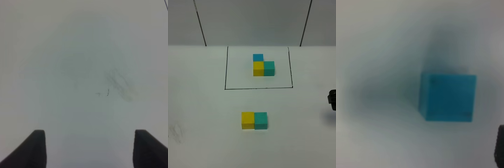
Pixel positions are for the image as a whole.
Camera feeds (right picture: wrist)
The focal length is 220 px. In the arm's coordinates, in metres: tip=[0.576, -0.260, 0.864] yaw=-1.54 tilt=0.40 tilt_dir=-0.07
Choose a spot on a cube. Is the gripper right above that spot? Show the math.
Cube: at (448, 97)
Spot straight below the gripper: (392, 112)
Error right in the picture ~ 0.044 m
Error up in the picture ~ 0.018 m
Picture right, in the arm's axes = (cos(yaw), sin(yaw)) = (cos(-1.54), sin(-1.54)) = (0.031, -1.000)
Picture up, in the arm's axes = (-sin(yaw), cos(yaw)) = (1.000, 0.031)
Move = error right * picture right + error up * picture up = 0.044 * (0.031, -1.000) + 0.018 * (1.000, 0.031) = (0.019, -0.043) m
New position = tip + move = (0.576, -0.260) + (0.019, -0.043) = (0.595, -0.303) m
Distance to move = sqrt(0.019**2 + (-0.043)**2) = 0.047 m
Lined up (within 0.02 m)? 0.047 >= 0.02, so no
